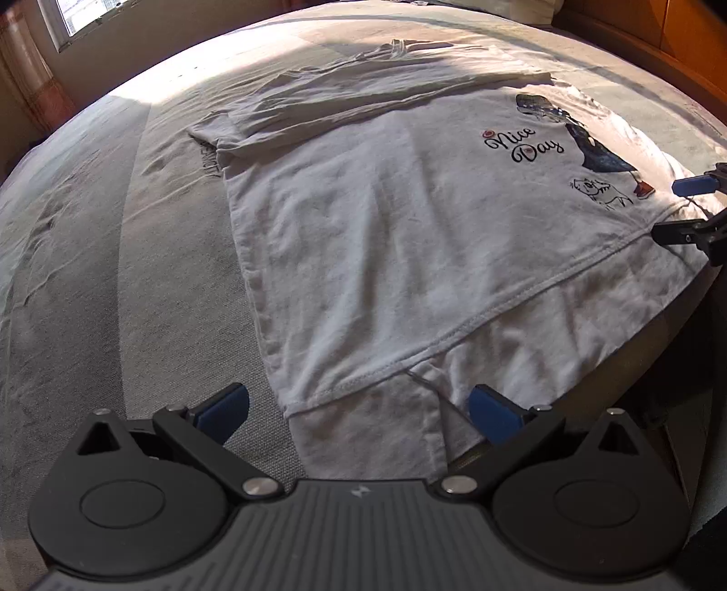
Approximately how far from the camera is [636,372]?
0.479 feet

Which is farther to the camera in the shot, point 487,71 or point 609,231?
point 487,71

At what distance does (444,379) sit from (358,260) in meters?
0.089

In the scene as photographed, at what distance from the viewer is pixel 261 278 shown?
205mm

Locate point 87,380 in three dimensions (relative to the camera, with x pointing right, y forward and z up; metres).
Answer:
(-0.200, 0.185, -0.054)

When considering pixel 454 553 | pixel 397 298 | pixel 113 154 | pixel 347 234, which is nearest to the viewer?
pixel 454 553

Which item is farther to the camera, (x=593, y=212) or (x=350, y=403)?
(x=593, y=212)

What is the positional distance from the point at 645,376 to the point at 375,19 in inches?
35.95

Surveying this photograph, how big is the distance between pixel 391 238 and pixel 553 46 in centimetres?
69.0

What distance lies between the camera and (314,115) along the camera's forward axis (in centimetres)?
31.1

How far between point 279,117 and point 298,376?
0.280 metres

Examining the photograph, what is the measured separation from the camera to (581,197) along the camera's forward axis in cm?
21.6

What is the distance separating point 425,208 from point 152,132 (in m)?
0.446

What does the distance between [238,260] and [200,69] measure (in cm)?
69.3

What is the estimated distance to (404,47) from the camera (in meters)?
0.428

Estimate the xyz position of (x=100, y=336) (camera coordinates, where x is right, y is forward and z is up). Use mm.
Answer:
(-198, 203, -22)

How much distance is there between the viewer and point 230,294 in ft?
0.675

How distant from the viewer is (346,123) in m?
0.303

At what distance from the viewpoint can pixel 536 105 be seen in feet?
0.984

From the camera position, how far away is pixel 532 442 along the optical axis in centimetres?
7.2

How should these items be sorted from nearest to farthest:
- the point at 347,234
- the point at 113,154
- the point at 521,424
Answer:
the point at 521,424 < the point at 347,234 < the point at 113,154

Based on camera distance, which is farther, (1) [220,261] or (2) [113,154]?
(2) [113,154]

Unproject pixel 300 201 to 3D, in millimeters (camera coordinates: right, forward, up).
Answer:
(-44, 241, 78)
